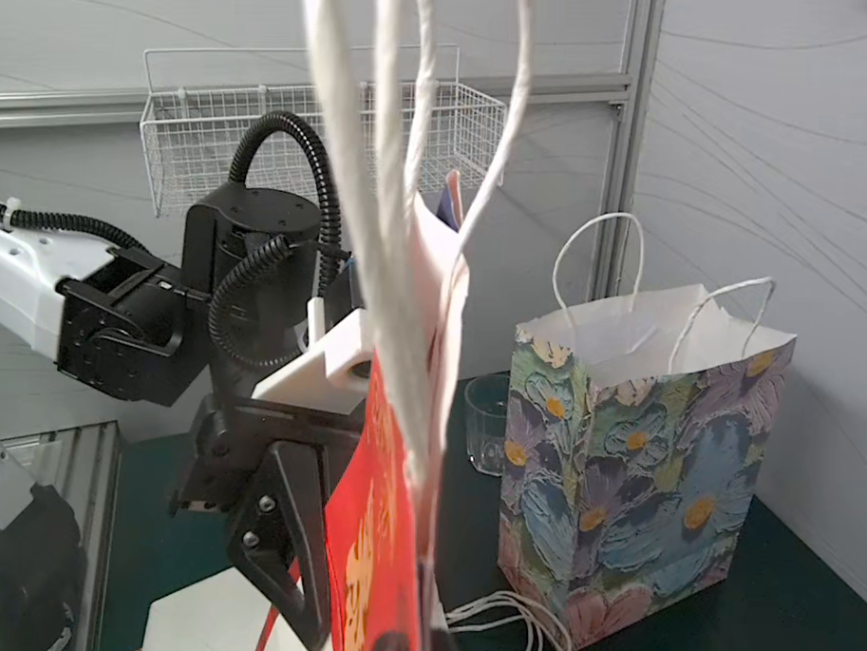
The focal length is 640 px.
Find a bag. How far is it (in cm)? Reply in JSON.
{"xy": [639, 345], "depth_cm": 60.5}
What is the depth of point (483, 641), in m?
0.60
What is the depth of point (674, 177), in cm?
86.0
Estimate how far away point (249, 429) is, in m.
0.29
